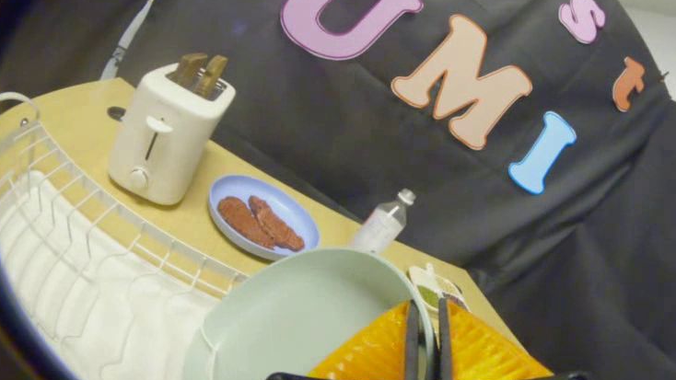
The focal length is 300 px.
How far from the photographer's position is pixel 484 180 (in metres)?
0.84

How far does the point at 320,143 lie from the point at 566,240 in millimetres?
1049

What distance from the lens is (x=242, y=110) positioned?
743 millimetres

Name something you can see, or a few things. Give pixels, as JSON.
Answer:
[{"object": "table", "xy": [87, 118]}, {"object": "toaster", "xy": [163, 134]}, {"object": "pale green plate", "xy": [280, 328]}, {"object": "white wire dish rack", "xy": [79, 245]}]

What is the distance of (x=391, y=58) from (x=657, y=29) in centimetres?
253.2

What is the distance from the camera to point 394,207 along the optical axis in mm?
501

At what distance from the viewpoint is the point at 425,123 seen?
771 millimetres

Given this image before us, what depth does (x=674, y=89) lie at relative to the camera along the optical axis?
2.629ft

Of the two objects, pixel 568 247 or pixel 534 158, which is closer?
pixel 534 158

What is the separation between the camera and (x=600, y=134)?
0.81 meters

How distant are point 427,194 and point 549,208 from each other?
0.47 metres

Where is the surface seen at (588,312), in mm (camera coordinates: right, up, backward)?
(879, -557, -743)

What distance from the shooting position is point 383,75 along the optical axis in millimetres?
720

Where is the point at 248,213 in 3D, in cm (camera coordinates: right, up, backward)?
(-15.5, -4.4, -49.8)

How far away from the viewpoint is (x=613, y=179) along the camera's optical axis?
0.88 meters

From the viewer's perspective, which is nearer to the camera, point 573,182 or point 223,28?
point 223,28

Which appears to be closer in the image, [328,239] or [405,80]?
[328,239]

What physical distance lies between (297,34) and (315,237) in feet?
1.84
